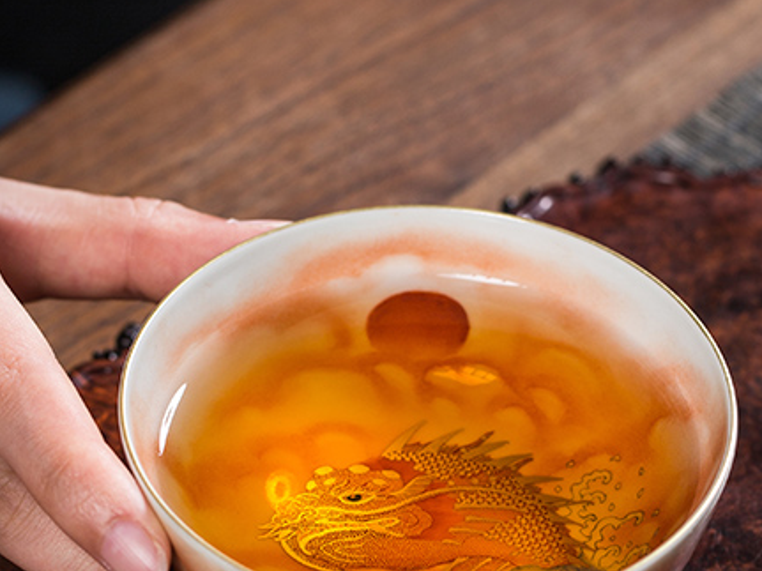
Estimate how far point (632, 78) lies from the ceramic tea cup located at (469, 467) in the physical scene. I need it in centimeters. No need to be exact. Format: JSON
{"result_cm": 16}
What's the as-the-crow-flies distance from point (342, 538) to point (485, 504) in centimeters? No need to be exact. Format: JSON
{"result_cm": 2}
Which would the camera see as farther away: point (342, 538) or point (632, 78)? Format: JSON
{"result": "point (632, 78)"}
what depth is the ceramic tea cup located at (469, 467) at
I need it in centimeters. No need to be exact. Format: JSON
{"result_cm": 33}
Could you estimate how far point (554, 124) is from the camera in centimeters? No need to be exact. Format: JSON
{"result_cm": 45}
